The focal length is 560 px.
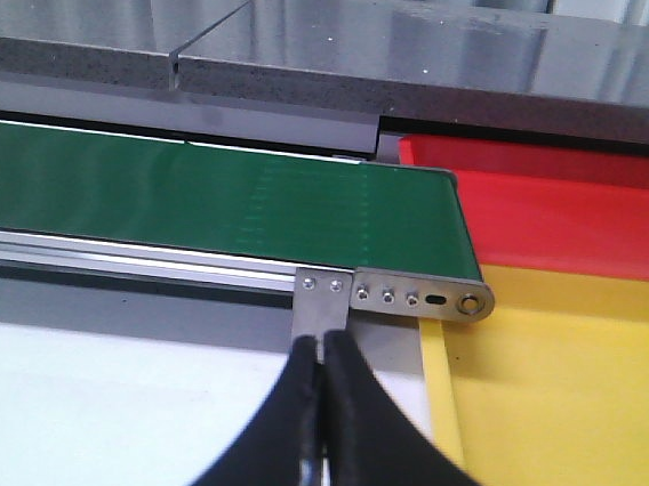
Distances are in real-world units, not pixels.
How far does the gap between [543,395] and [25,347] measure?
1.030 feet

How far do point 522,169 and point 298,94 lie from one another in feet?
0.842

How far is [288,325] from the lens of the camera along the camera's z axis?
381 millimetres

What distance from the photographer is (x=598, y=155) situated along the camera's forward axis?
605 mm

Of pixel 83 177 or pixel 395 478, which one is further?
pixel 83 177

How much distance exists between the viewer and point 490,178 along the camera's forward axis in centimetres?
61.2

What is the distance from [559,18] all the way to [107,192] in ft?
3.071

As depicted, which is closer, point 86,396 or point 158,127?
point 86,396

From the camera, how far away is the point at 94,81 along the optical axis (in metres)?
0.600

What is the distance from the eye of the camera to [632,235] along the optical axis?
529 millimetres

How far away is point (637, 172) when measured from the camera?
61.2 cm

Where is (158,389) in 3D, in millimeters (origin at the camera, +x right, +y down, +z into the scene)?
(-95, 84, 326)

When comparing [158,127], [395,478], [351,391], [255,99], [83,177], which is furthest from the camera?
[158,127]

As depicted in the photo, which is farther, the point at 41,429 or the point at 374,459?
the point at 41,429

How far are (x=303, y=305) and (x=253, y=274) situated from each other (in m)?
0.035

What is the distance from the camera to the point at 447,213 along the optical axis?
0.389m

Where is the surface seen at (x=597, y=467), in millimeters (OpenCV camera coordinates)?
(143, 118, 305)

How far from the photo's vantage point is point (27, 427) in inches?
11.71

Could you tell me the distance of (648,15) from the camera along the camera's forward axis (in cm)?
106.0

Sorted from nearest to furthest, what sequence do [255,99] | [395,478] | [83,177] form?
[395,478]
[83,177]
[255,99]

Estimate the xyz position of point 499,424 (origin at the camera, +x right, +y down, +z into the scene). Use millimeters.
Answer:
(98, 102, 322)

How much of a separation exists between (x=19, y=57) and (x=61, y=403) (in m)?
0.436

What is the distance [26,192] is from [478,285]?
28.9 cm
